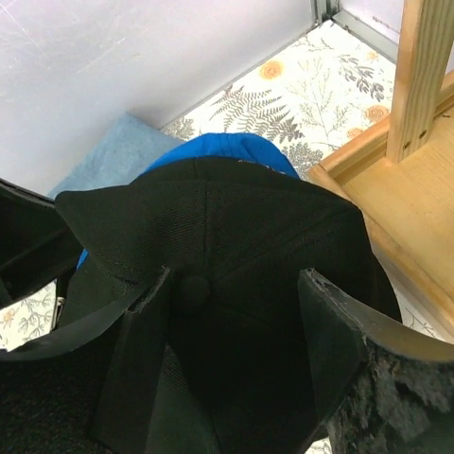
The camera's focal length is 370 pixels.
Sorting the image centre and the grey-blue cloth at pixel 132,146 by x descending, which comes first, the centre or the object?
the centre

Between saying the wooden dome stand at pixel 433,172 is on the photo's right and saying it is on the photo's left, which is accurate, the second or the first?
the first

